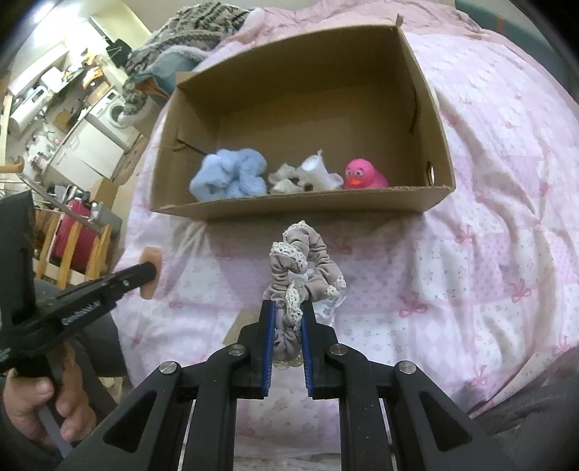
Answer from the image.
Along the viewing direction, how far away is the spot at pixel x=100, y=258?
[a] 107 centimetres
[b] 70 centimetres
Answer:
a
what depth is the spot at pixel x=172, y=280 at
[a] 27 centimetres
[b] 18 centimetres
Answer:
a
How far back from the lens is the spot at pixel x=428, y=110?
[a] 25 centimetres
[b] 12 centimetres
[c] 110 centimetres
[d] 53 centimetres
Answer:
b
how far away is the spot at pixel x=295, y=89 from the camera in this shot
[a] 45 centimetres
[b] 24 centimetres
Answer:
b
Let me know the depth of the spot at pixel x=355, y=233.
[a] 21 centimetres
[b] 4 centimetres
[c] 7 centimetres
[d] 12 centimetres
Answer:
a
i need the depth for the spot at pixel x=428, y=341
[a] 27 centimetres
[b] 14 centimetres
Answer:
b
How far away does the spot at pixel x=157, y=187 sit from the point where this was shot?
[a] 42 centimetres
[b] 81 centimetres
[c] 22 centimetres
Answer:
c
